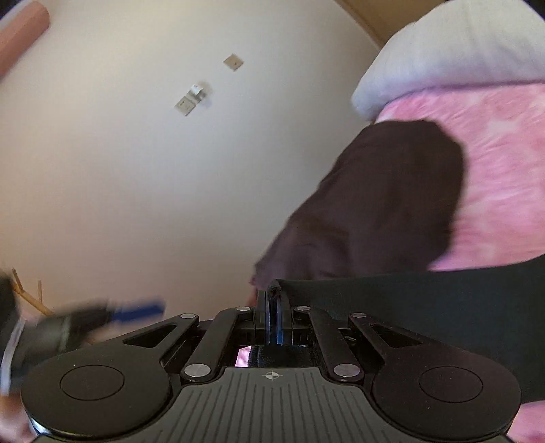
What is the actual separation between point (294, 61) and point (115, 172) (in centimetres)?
109.2

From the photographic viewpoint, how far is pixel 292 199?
1265 millimetres

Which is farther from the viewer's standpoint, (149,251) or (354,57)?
(354,57)

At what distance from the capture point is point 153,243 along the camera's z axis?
994mm

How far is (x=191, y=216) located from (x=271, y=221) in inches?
15.19

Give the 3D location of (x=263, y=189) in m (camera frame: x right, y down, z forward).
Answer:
(-0.055, -0.229, 1.195)

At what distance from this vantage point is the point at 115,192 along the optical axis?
35.50 inches

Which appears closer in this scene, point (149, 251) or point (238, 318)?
point (238, 318)

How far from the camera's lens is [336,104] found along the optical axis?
131.6 cm

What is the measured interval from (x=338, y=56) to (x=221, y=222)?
50.28 inches

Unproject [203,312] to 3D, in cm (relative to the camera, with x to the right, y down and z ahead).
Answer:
(-33.4, 34.6, 111.5)

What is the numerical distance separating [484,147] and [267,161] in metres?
0.98

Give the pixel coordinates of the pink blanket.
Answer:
(503, 170)

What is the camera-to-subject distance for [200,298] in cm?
110.5

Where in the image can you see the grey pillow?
(459, 57)

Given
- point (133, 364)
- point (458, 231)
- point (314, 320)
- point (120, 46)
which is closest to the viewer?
point (133, 364)

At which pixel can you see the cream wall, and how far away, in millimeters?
(170, 187), 1005 millimeters

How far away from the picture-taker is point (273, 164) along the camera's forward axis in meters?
1.20

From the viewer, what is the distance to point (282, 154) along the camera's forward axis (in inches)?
47.90

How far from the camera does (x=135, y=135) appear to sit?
0.91 meters
